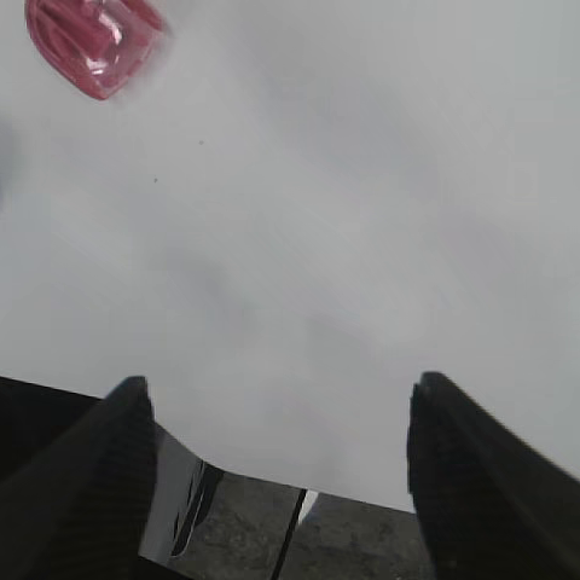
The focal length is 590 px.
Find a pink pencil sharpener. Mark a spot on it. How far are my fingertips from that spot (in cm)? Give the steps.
Where the fingertips would meet: at (280, 391), depth ≈ 12.1 cm
Pink pencil sharpener: at (96, 41), depth ≈ 20.5 cm
Ahead = object depth - fingertip depth = 20.5 - 12.1 = 8.4 cm
Right of the fingertips ≈ -6.4 cm
Down from the fingertips ≈ -10.3 cm
Distance = sqrt(ahead^2 + right^2 + down^2) = sqrt(8.4^2 + (-6.4)^2 + (-10.3)^2) = 14.8 cm
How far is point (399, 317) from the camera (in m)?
0.257
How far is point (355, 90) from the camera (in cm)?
22.4
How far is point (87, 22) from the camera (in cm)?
20.3
